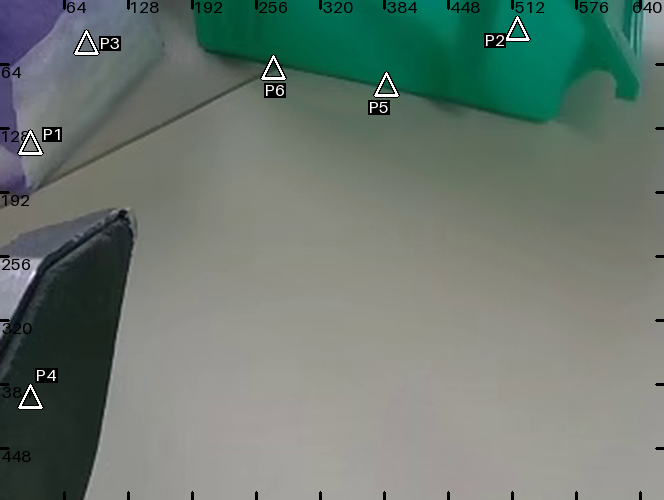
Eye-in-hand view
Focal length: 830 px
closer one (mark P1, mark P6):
Mark P1.
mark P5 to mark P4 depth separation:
24 cm.
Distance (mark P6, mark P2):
10 cm.
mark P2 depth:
27 cm.
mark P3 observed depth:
27 cm.
